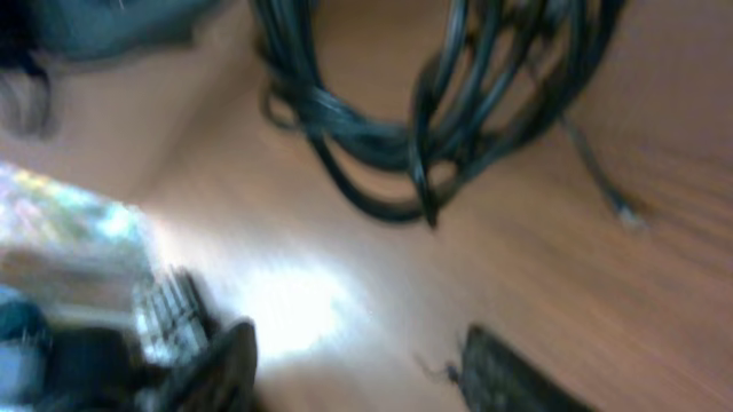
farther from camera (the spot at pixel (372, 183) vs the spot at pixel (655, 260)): spot at pixel (372, 183)
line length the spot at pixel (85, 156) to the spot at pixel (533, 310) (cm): 79.6
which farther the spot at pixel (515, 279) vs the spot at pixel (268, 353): spot at pixel (268, 353)
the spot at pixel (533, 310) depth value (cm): 24.0
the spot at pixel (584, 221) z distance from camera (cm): 24.1
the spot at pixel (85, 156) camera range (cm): 69.4
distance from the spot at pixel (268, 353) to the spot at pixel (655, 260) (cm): 33.0
